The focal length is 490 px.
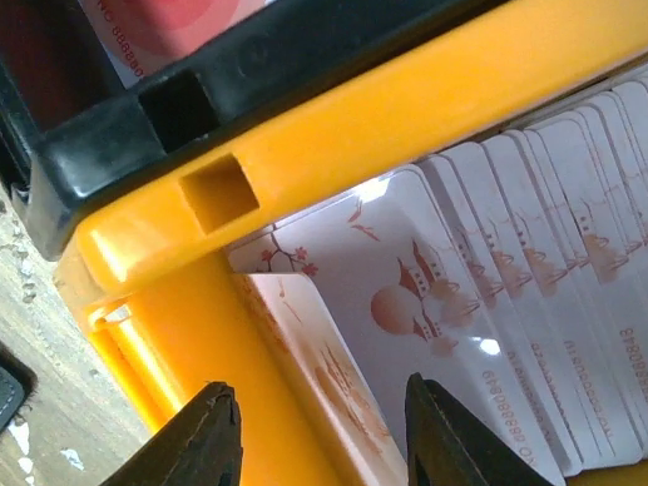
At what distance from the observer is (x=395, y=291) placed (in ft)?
0.373

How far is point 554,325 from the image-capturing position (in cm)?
11.2

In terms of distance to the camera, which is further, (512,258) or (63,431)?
(63,431)

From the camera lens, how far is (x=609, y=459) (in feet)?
0.385

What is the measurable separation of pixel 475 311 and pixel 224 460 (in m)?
0.062

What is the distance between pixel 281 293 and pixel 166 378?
0.112 ft

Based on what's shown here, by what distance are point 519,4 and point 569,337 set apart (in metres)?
0.088

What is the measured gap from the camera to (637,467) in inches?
4.66

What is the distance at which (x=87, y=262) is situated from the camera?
57mm

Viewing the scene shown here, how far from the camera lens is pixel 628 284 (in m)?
0.108

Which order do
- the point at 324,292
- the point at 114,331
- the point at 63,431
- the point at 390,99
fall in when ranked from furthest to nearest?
the point at 63,431
the point at 324,292
the point at 114,331
the point at 390,99

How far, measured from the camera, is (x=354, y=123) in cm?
4.9

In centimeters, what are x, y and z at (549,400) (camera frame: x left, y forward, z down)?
(-5.3, 11.4, 3.7)

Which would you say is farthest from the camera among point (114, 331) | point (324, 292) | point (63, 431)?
point (63, 431)

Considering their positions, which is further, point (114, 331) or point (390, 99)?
point (114, 331)

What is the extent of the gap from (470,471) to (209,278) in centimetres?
7.0

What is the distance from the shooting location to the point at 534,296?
0.111 m

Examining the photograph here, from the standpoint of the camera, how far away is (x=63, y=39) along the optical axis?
0.354 ft

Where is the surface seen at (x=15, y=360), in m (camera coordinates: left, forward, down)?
(0.093, 0.146, 0.035)

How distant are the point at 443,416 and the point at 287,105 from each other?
0.176 feet

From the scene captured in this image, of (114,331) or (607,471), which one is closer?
(114,331)

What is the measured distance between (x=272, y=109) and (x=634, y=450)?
12.1 cm

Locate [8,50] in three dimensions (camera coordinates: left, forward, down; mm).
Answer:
(58, 88, -35)
